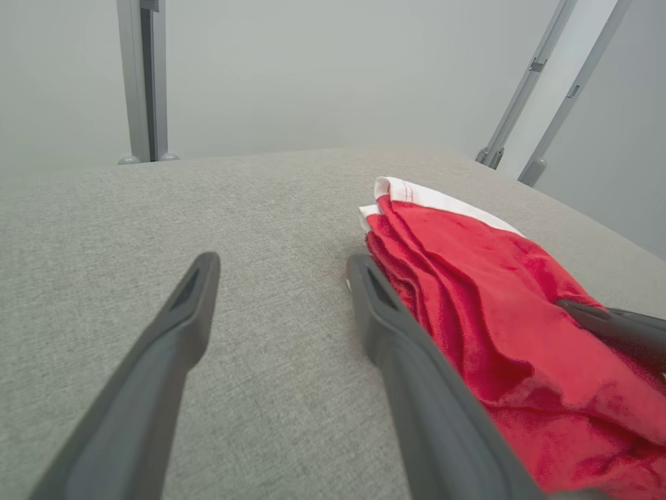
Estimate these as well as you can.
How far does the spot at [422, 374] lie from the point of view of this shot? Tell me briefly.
2.7 inches, roughly.

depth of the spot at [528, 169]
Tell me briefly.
43.6 inches or so.

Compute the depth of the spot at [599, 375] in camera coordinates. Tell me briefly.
It's roughly 6.4 inches from the lens.

